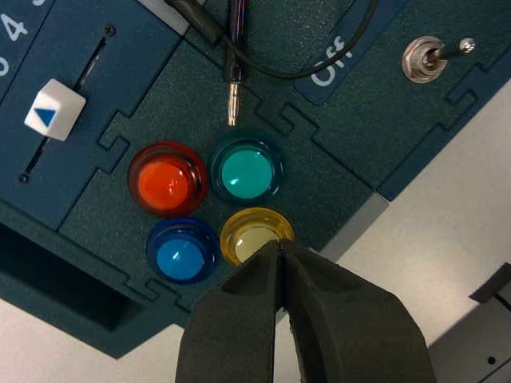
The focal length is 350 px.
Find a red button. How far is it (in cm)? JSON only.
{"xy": [167, 179], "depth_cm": 13.8}
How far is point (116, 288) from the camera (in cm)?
16.5
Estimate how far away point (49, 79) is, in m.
0.13
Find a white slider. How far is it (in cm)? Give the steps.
Location: (55, 108)
Opposite edges: (42, 134), (67, 87)
Apparent span = √((67 − 42)² + (134 − 87)²) = 53 px
Real span ≈ 1.9 cm
Distance = focal length × real span ÷ apparent span = 350 × 1.9 ÷ 53 = 12.5 cm
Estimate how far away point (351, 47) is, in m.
0.13
